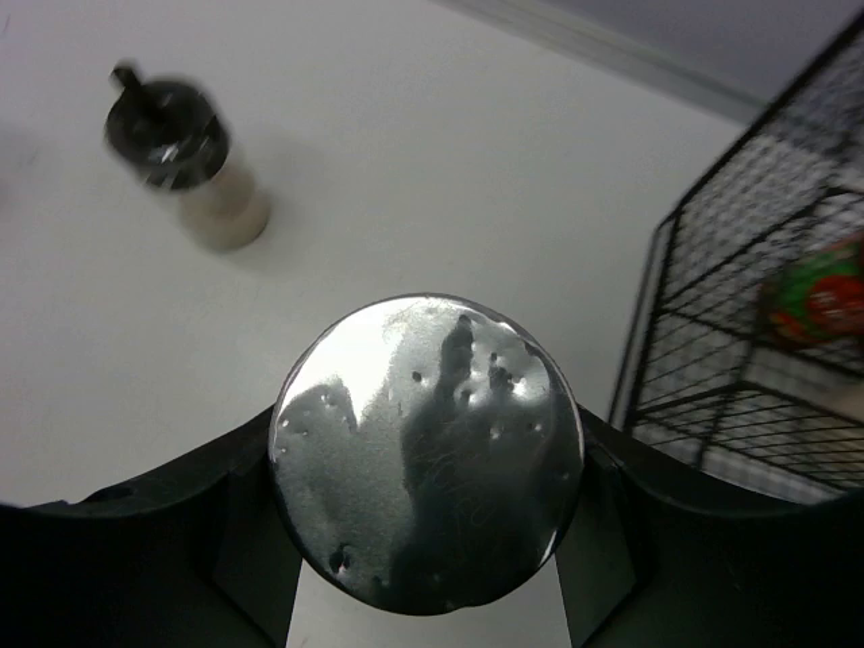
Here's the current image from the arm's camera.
will need to grip the silver-lidded jar at (427, 470), how wide is it
Answer in cm. No need to be exact. -> 6 cm.
From this vantage point, how far off is the silver-lidded jar at (427, 470)? Answer in cm. No need to be exact. -> 9 cm.
